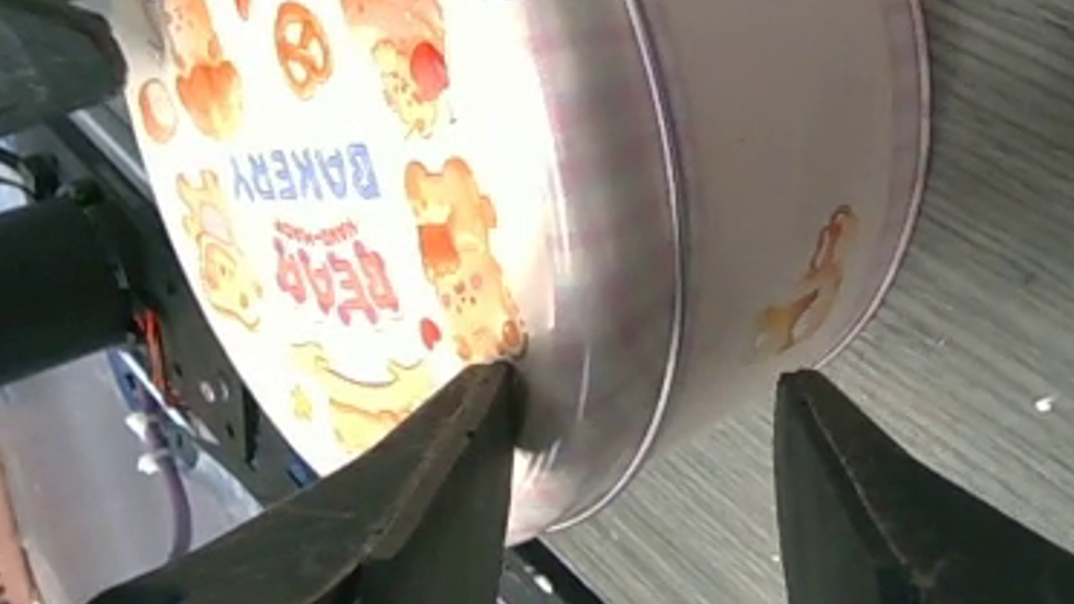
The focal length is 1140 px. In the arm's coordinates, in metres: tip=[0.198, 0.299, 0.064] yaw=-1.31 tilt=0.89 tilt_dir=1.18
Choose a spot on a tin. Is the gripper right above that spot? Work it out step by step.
Tin: pixel (518, 24)
Spot straight below the gripper: (643, 389)
Offset right in the image ~ -0.006 m
Offset up in the image ~ 0.049 m
Image right, in the arm's axes = (cos(yaw), sin(yaw)) = (cos(-1.31), sin(-1.31)) = (0.258, -0.966)
Image up, in the arm's axes = (-sin(yaw), cos(yaw)) = (0.966, 0.258)
Move = offset right * image right + offset up * image up = -0.006 * (0.258, -0.966) + 0.049 * (0.966, 0.258) = (0.046, 0.018) m
New position = tip + move = (0.198, 0.299) + (0.046, 0.018) = (0.244, 0.317) m
Length of the move = sqrt(0.046**2 + 0.018**2) = 0.049 m
Lined up (within 0.02 m)? 0.049 >= 0.02, so no
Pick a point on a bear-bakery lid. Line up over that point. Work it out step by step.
Bear-bakery lid: pixel (396, 117)
Spot straight below the gripper: (643, 389)
Offset right in the image ~ -0.028 m
Offset up in the image ~ 0.034 m
Image right, in the arm's axes = (cos(yaw), sin(yaw)) = (cos(-1.31), sin(-1.31)) = (0.258, -0.966)
Image up, in the arm's axes = (-sin(yaw), cos(yaw)) = (0.966, 0.258)
Move = offset right * image right + offset up * image up = -0.028 * (0.258, -0.966) + 0.034 * (0.966, 0.258) = (0.026, 0.036) m
New position = tip + move = (0.198, 0.299) + (0.026, 0.036) = (0.224, 0.335) m
Length of the move = sqrt(0.026**2 + 0.036**2) = 0.044 m
Lined up before moving (within 0.02 m)? 0.044 >= 0.02, so no
